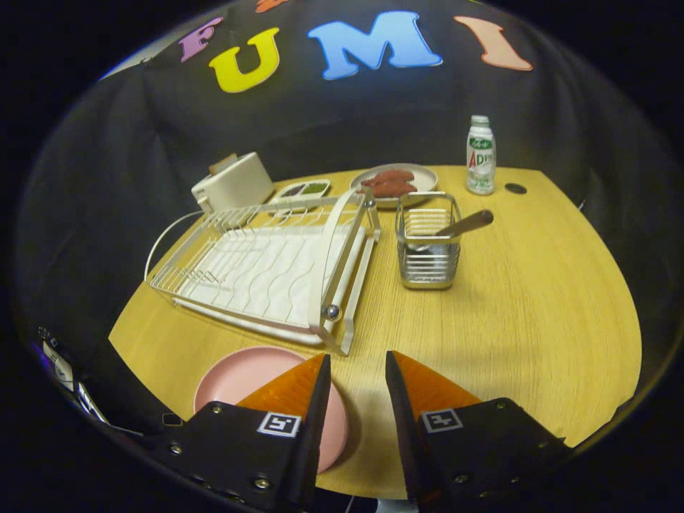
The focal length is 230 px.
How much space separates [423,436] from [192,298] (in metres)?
0.472

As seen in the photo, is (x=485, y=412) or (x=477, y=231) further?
(x=477, y=231)

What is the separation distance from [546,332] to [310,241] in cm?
40.6

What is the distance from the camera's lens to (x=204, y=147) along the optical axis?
728mm

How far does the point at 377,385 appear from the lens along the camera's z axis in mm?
200

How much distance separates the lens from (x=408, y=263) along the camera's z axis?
0.295 metres

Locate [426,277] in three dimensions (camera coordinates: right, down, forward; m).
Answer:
(0.104, 0.029, 0.275)

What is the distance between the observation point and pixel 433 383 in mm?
93

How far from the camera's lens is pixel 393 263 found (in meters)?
0.334

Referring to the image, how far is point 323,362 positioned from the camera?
12.9cm

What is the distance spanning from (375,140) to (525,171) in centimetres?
45.6

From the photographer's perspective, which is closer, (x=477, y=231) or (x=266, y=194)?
(x=477, y=231)

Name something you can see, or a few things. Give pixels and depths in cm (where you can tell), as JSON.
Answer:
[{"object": "white wire dish rack", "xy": [263, 266]}, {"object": "small bottle", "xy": [480, 157], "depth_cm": 35.4}, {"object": "grey plate", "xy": [426, 179], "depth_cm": 50.4}, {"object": "metal wire basket", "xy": [427, 245]}, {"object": "spoon", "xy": [459, 227], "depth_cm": 19.8}, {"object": "cream-coloured box-shaped appliance", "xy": [235, 181], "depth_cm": 52.3}]

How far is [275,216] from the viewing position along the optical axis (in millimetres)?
563

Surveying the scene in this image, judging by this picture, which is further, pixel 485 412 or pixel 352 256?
pixel 352 256

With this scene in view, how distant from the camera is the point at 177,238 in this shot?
0.911 m

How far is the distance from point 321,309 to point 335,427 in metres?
0.140

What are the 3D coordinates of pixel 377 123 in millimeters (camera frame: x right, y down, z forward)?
(94, -431, 553)
